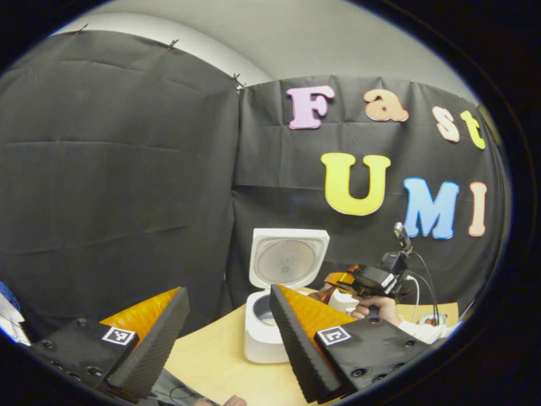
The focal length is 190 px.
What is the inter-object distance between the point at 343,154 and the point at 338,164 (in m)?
0.07

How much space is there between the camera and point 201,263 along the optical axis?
915 millimetres

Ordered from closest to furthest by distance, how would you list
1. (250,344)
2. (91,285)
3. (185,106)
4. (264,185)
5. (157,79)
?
1. (250,344)
2. (91,285)
3. (157,79)
4. (185,106)
5. (264,185)

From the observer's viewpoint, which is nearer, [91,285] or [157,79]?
[91,285]

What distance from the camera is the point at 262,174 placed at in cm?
110.8

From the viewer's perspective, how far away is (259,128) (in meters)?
1.13

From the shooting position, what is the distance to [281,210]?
41.55 inches

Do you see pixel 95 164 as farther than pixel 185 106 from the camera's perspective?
No

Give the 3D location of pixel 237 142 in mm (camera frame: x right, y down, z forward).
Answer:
(-206, -460, 1182)

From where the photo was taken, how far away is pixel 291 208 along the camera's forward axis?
103.5 cm

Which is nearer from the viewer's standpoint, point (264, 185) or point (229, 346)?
point (229, 346)

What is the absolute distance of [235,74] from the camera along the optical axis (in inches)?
49.25

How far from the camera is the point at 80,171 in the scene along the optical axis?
388mm

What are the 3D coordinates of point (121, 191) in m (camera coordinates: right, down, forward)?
(-0.558, -0.053, 0.546)

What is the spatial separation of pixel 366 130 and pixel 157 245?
1.22 metres

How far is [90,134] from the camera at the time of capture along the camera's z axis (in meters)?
0.40

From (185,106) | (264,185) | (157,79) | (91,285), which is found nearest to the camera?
(91,285)

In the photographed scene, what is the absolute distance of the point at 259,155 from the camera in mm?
1124

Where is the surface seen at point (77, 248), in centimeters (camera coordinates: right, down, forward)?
(-65.6, 19.0, 37.4)

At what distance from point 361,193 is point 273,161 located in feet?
1.76

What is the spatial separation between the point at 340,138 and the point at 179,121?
84.4 cm

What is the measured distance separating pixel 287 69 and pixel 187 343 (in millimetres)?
3624

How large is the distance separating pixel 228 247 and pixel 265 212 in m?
0.34
